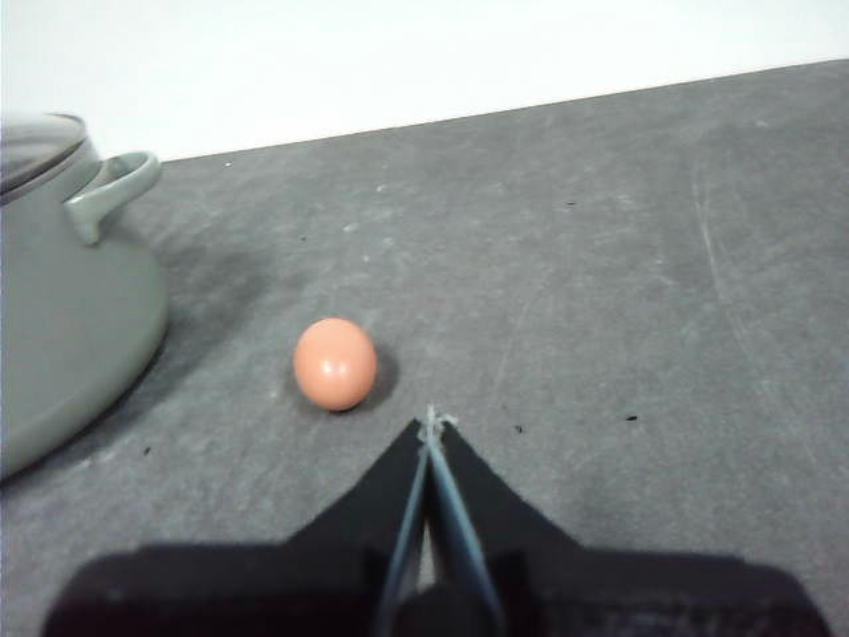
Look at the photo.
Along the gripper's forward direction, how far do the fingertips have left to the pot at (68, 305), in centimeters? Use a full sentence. Along the gripper's pointing direction, the pot lies ahead of the fingertips by 16.5 cm.
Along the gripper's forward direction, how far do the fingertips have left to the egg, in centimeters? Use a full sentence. Along the gripper's pointing direction, the egg lies ahead of the fingertips by 15.2 cm.
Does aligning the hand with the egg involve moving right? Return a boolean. false
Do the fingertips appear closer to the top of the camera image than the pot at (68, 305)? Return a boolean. False.
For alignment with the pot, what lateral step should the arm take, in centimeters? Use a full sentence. The lateral move that lines the hand up with the pot is 18.1 cm left.
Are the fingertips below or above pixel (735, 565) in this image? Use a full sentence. The fingertips appear above pixel (735, 565) in the image.
